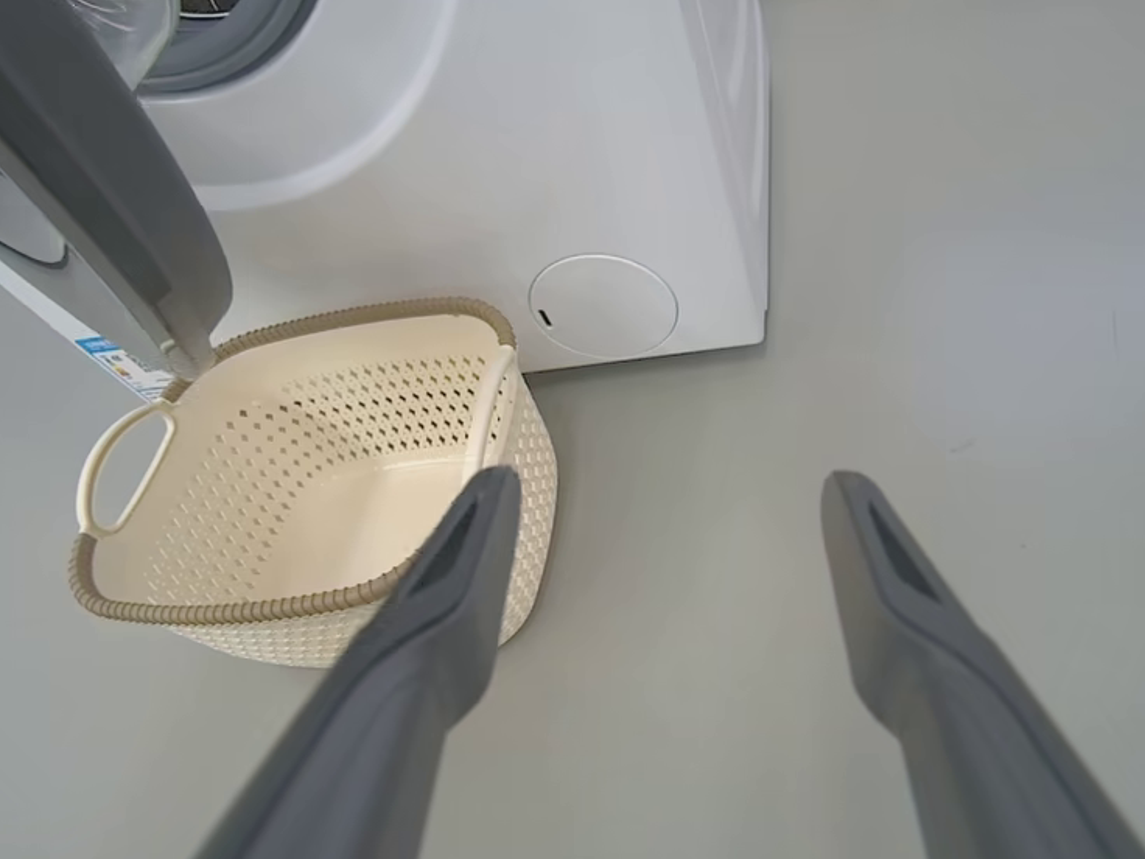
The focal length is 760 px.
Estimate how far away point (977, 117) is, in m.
0.68
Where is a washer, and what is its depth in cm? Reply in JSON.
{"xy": [587, 41], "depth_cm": 38.9}
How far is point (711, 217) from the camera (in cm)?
46.7
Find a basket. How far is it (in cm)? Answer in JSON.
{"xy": [274, 610], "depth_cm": 36.2}
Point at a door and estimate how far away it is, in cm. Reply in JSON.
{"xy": [42, 120], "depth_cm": 18.0}
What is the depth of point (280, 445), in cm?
59.8
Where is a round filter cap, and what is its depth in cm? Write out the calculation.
Pixel: (602, 305)
Edges: (531, 306), (677, 306)
Size in pixels = 677 - 531 = 146 px
True size ≈ 10.4 cm
Distance = focal length × true size / size in pixels = 760 × 10.4 / 146 = 54.1 cm
